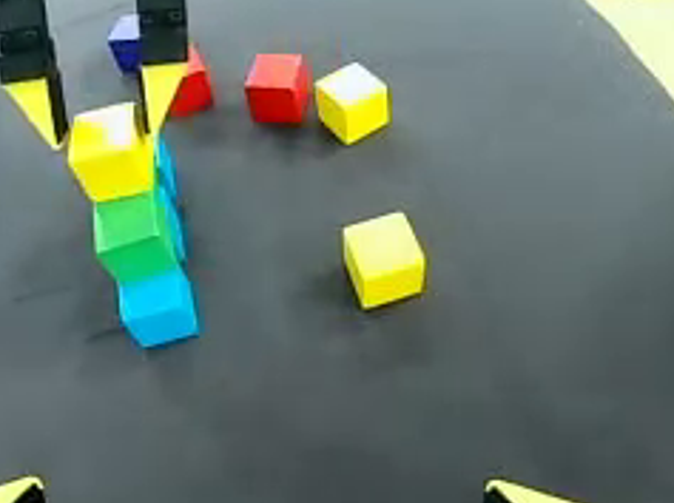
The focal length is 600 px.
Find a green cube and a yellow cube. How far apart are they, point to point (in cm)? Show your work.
Green cube: at (135, 242), depth: about 26.0 cm
Yellow cube: at (382, 251), depth: about 26.8 cm
Difference across the image: about 11.0 cm
Depth difference = 26.8 - 26.0 = 0.8 cm
Total distance = sqrt(difference across the image^2 + depth difference^2) = sqrt(11.0^2 + 0.8^2) = 11.0 cm
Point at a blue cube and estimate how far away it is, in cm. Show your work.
Location: (160, 302)
Edge pixels: (124, 319), (193, 301)
Apparent size = sqrt((193 - 124)^2 + (319 - 301)^2) = 71 px
Real size: about 3.3 cm
Distance from the camera = focal length * real size / apparent size = 600 * 3.3 / 71 = 27.9 cm
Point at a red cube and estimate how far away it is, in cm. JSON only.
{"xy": [280, 75], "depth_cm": 34.1}
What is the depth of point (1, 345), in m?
0.313
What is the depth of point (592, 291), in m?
0.270
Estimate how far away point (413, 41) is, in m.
0.384
